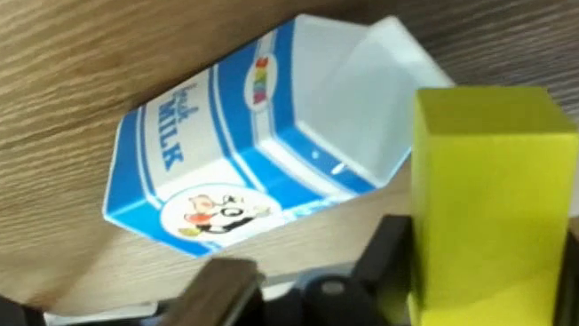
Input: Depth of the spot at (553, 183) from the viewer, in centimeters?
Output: 12.6 cm
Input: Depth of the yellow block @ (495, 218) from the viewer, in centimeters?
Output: 13.1 cm
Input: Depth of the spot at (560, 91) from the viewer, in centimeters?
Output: 20.5 cm
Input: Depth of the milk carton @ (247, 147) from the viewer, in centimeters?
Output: 16.9 cm
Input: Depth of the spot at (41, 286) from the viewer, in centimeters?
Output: 36.1 cm
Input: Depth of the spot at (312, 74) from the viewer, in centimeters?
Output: 16.4 cm
